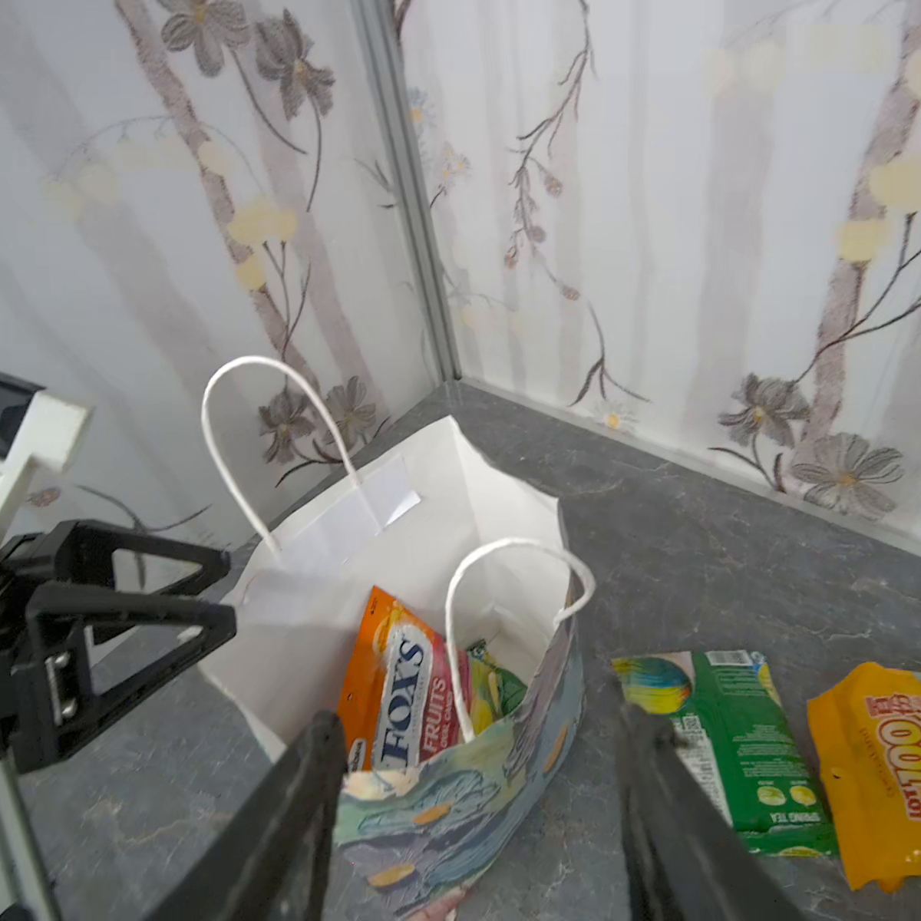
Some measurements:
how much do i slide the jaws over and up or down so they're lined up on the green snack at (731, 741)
203 mm right, 289 mm down
